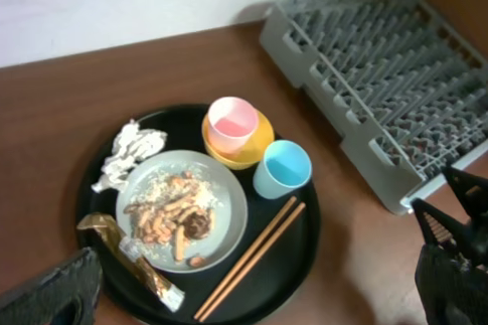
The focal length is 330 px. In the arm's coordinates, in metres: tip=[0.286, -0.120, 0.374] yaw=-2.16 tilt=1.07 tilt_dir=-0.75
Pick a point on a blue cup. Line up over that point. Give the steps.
Blue cup: pixel (284, 169)
Going straight down, the gripper lands: below the picture
Gap right in the picture ~ 0.137 m
Gap up in the picture ~ 0.247 m
Picture right, in the arm's axes = (cos(yaw), sin(yaw)) = (cos(-2.16), sin(-2.16)) = (-0.556, -0.831)
Picture up, in the arm's axes = (-sin(yaw), cos(yaw)) = (0.831, -0.556)
Move = gap right * picture right + gap up * picture up = 0.137 * (-0.556, -0.831) + 0.247 * (0.831, -0.556) = (0.129, -0.251) m
Target = tip + move = (0.286, -0.120) + (0.129, -0.251) = (0.415, -0.371) m
Length of the move = sqrt(0.129**2 + (-0.251)**2) = 0.282 m
Lined up already (within 0.02 m)? 0.282 >= 0.02, so no
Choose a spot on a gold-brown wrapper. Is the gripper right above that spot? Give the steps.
Gold-brown wrapper: pixel (123, 246)
Going straight down, the gripper lands: below the picture
Gap right in the picture ~ -0.080 m
Gap up in the picture ~ 0.103 m
Picture right, in the arm's axes = (cos(yaw), sin(yaw)) = (cos(-2.16), sin(-2.16)) = (-0.556, -0.831)
Picture up, in the arm's axes = (-sin(yaw), cos(yaw)) = (0.831, -0.556)
Move = gap right * picture right + gap up * picture up = -0.080 * (-0.556, -0.831) + 0.103 * (0.831, -0.556) = (0.130, 0.009) m
Target = tip + move = (0.286, -0.120) + (0.130, 0.009) = (0.416, -0.111) m
Length of the move = sqrt(0.130**2 + 0.009**2) = 0.130 m
Lined up (within 0.02 m)? 0.130 >= 0.02, so no
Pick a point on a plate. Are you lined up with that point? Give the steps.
Plate: pixel (174, 162)
Going straight down, the gripper lands: below the picture
Gap right in the picture ~ -0.035 m
Gap up in the picture ~ 0.247 m
Picture right, in the arm's axes = (cos(yaw), sin(yaw)) = (cos(-2.16), sin(-2.16)) = (-0.556, -0.831)
Picture up, in the arm's axes = (-sin(yaw), cos(yaw)) = (0.831, -0.556)
Move = gap right * picture right + gap up * picture up = -0.035 * (-0.556, -0.831) + 0.247 * (0.831, -0.556) = (0.225, -0.108) m
Target = tip + move = (0.286, -0.120) + (0.225, -0.108) = (0.511, -0.228) m
Length of the move = sqrt(0.225**2 + (-0.108)**2) = 0.250 m
Lined up (within 0.02 m)? 0.250 >= 0.02, so no
